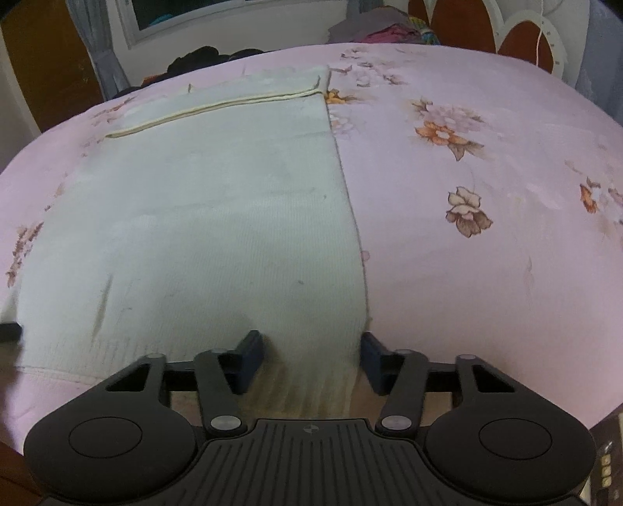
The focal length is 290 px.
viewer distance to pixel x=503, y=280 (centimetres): 17.2
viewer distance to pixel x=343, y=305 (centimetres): 17.4
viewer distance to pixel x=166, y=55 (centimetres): 152.7
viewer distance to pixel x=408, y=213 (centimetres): 21.5
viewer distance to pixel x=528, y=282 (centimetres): 16.8
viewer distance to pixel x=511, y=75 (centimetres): 45.5
